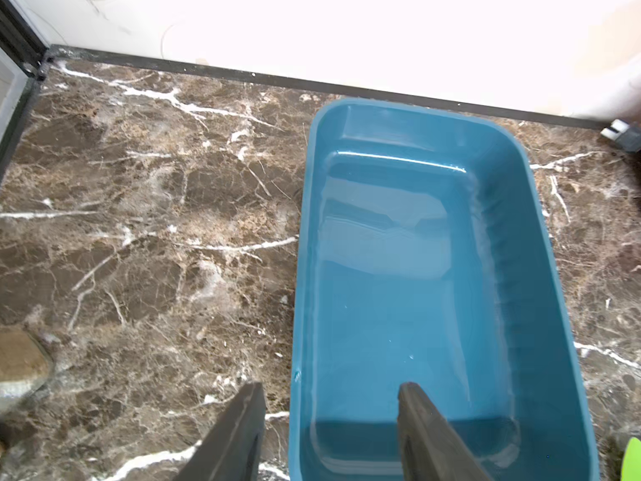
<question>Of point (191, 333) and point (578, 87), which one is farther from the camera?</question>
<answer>point (578, 87)</answer>
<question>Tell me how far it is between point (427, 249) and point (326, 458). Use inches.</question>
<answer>8.8 inches</answer>
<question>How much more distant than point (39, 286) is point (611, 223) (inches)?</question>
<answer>4.6 inches</answer>
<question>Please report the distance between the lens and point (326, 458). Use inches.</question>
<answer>9.8 inches</answer>
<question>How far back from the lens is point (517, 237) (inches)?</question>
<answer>12.1 inches</answer>
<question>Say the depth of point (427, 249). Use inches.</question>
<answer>13.0 inches</answer>
